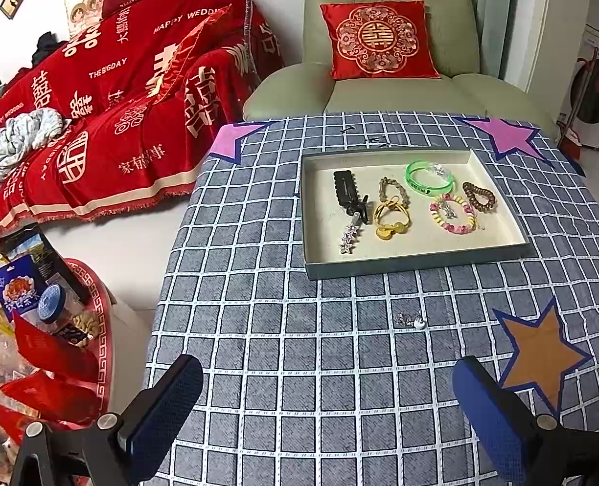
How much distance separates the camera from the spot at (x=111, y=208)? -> 126.5 cm, roughly.
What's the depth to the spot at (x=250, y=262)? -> Close to 38.4 cm.
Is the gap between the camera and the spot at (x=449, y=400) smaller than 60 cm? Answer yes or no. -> yes
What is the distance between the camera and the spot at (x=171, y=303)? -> The camera is 36.1 cm from the spot at (x=171, y=303).
